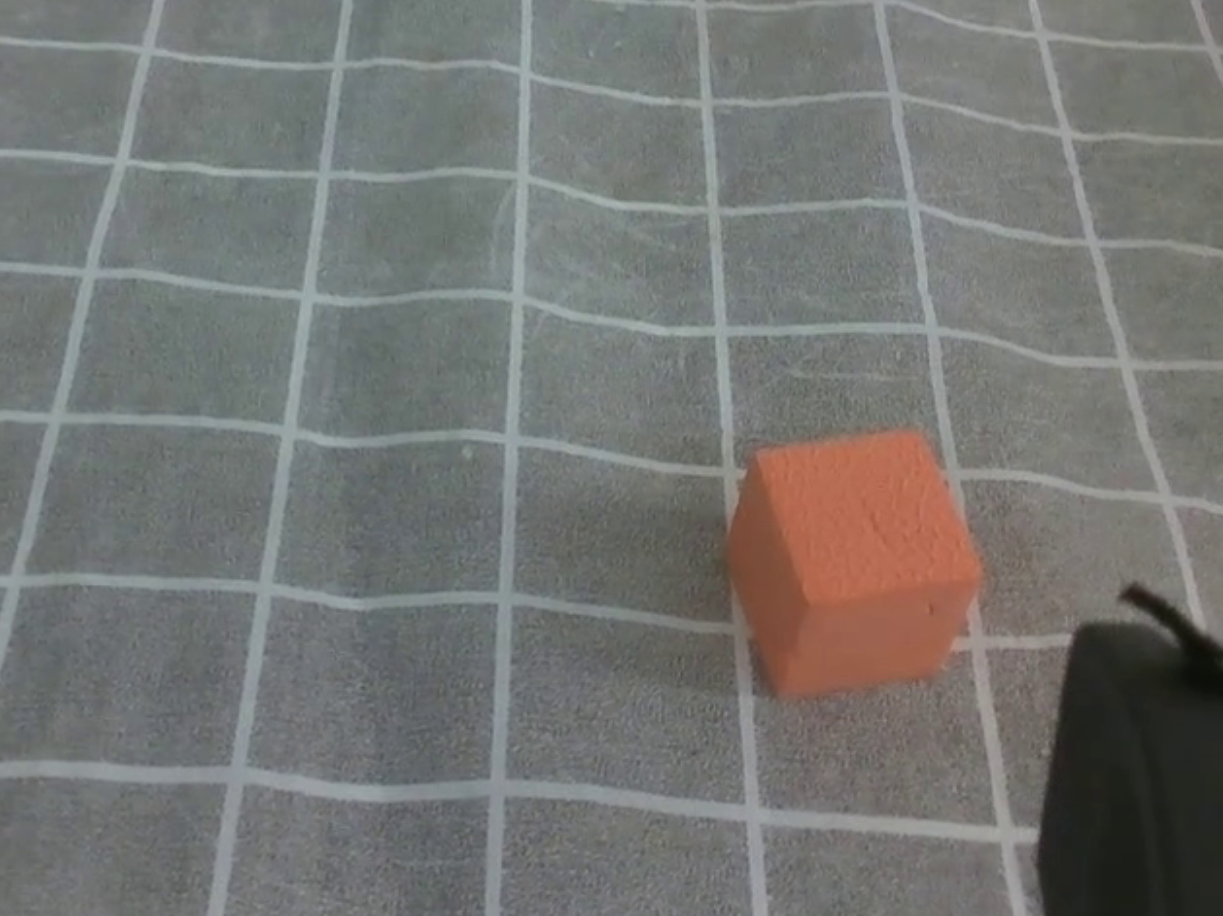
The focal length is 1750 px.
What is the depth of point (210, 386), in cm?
37.7
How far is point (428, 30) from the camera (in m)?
0.455
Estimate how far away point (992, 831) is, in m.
0.328
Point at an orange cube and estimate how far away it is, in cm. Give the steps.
Position in the image: (848, 549)
Edge pixels: (834, 440), (872, 686)
Span in the image = √((872 - 834)² + (686 - 440)²) = 249 px
Actual span ≈ 4.8 cm
Distance from the camera = focal length × actual span / span in the image = 1750 × 4.8 / 249 = 33.7 cm
